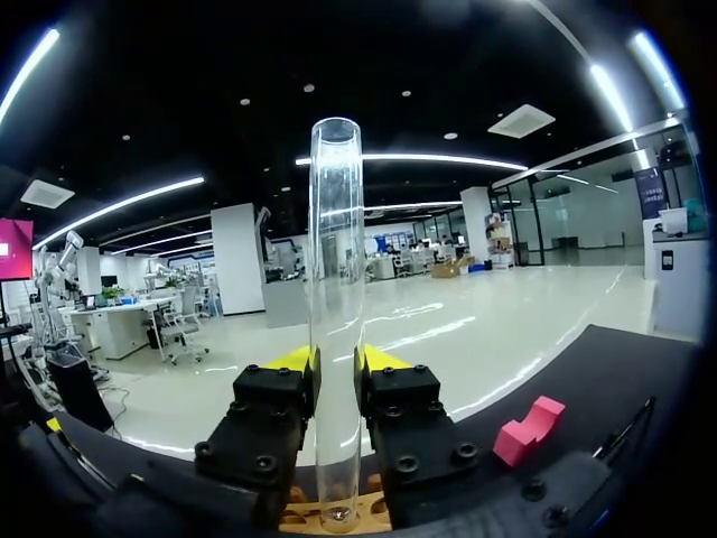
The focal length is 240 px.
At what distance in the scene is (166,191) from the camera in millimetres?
3271

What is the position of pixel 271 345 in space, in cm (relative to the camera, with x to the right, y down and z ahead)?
(-92.2, 108.0, 279.2)

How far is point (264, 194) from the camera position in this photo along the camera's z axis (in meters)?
4.883

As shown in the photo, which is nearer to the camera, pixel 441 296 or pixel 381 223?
pixel 441 296

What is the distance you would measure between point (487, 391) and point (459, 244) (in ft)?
16.821

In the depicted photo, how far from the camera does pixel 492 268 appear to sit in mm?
5351

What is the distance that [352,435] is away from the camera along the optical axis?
8.1 centimetres

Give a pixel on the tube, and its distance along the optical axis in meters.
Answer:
(337, 281), 0.090 meters

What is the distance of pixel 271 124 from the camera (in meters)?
2.939

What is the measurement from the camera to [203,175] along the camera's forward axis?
3.367 m

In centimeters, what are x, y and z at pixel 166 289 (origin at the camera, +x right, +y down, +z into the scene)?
(-331.6, 53.5, 349.6)

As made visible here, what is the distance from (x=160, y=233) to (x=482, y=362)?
7.152 meters

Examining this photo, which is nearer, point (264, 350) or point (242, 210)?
point (264, 350)

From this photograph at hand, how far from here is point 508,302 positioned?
2894mm

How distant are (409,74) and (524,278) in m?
4.234

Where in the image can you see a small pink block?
(527, 430)

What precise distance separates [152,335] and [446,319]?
4.211m

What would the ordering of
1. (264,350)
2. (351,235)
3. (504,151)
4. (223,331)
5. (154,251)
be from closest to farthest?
(351,235)
(264,350)
(223,331)
(504,151)
(154,251)

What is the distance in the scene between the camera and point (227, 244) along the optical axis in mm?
4660
